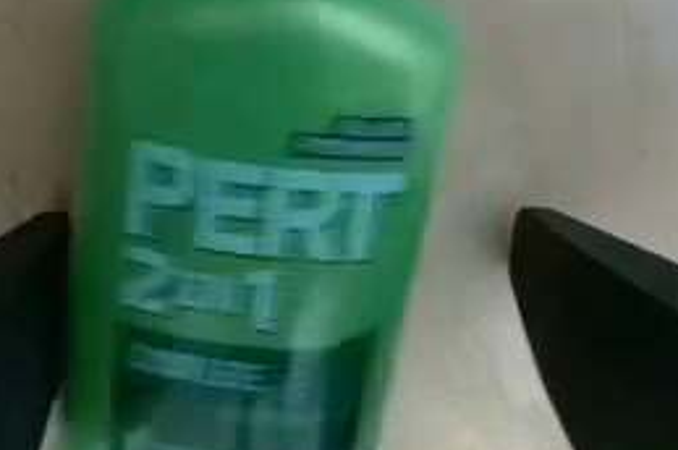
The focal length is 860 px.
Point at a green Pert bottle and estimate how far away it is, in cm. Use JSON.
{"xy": [273, 82], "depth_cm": 7.6}
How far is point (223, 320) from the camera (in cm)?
8.1
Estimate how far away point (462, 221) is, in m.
0.11
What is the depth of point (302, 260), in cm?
8.0
